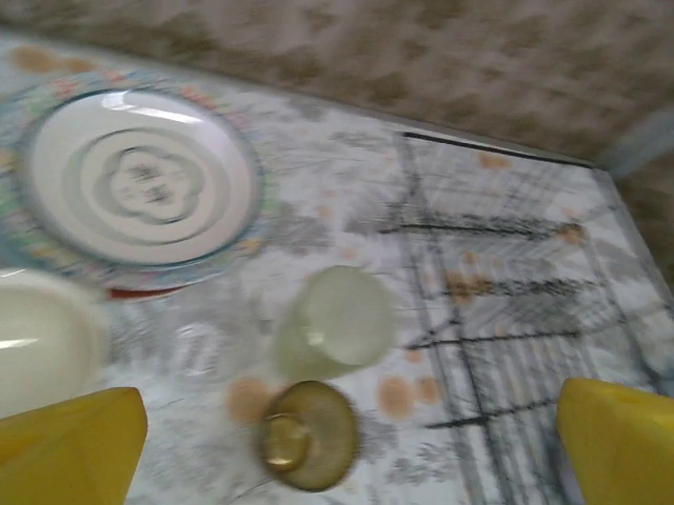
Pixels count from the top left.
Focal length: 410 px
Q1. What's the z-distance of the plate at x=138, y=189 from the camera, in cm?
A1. 37.9 cm

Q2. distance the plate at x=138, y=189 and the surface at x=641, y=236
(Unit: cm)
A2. 86.1 cm

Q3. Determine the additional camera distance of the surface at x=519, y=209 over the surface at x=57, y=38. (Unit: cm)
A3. 19.0 cm

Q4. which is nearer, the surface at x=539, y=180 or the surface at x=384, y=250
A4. the surface at x=384, y=250

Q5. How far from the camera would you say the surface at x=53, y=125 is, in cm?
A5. 35.8 cm

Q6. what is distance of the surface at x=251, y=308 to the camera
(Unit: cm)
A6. 39.4 cm

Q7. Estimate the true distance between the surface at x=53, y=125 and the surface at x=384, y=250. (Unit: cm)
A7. 35.4 cm

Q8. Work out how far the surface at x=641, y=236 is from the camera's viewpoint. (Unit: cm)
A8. 77.6 cm

